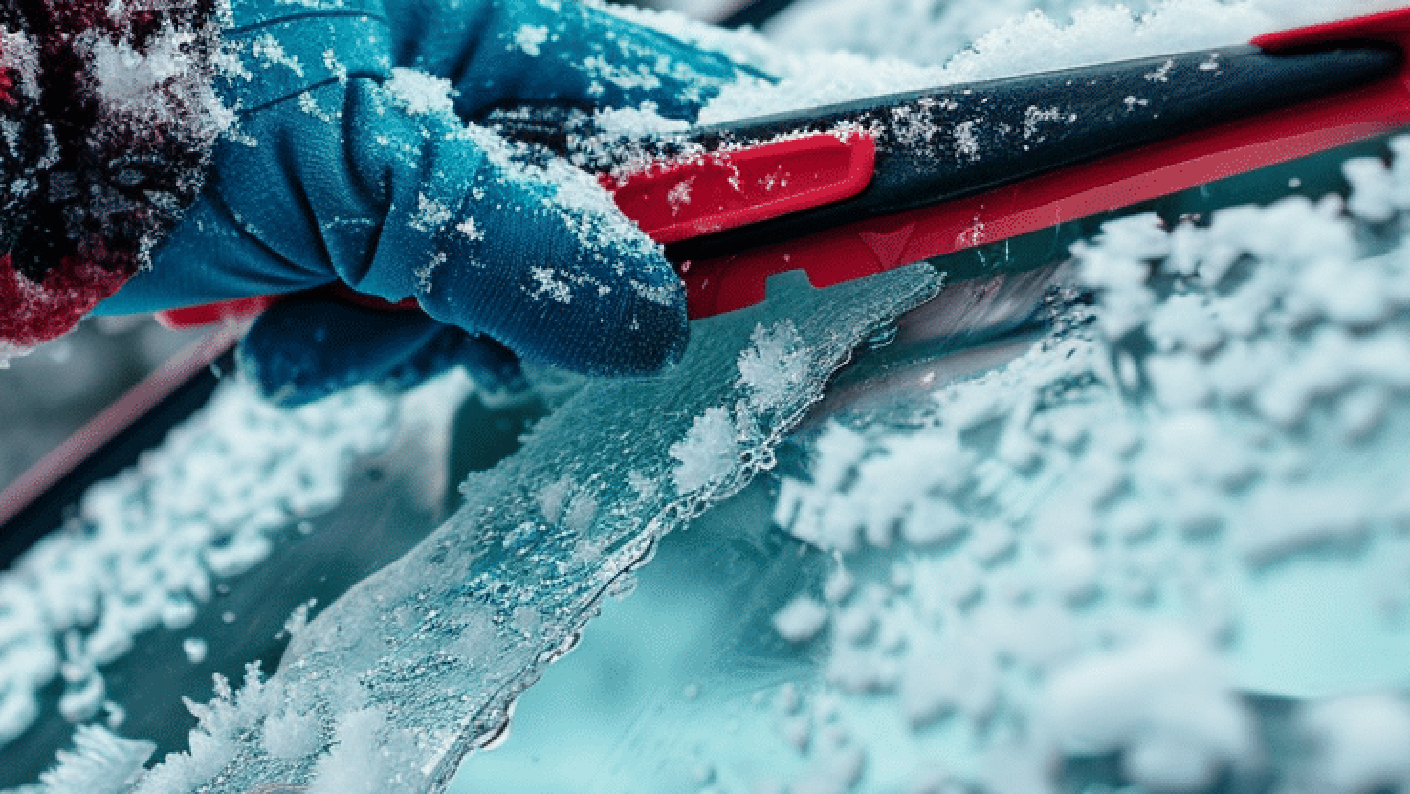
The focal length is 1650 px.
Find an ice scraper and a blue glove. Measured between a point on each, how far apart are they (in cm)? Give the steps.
Ice scraper: at (1013, 150), depth ~ 36.0 cm
Blue glove: at (421, 169), depth ~ 39.3 cm
Offset in the image plane ~ 13.1 cm
Depth offset = 39.3 - 36.0 = 3.3 cm
Total distance = sqrt(offset in the image plane**2 + depth offset**2) = sqrt(13.1**2 + 3.3**2) = 13.5 cm
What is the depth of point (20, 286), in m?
0.395
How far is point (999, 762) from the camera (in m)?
0.263
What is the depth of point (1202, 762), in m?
0.247
